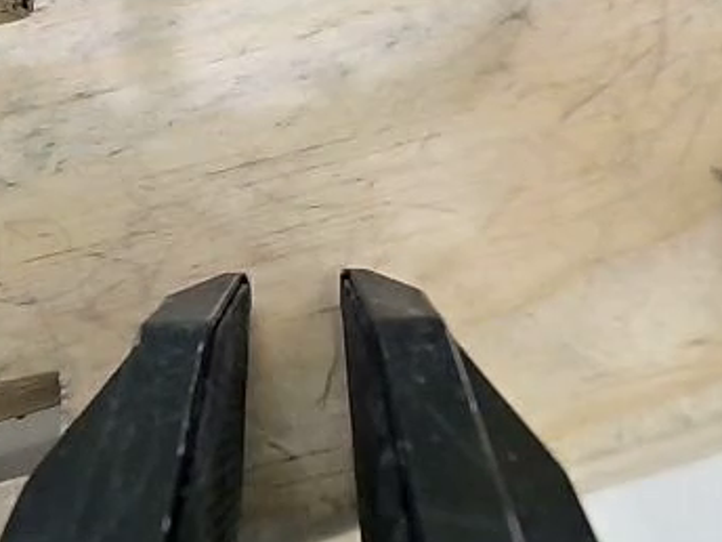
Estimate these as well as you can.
The spot at <685, 423> sits 97 millimeters from the camera.
The spot at <502, 80> lies at roughly 126 millimeters from the camera.
Measured from the camera, the spot at <626, 215> is 112 millimeters away.
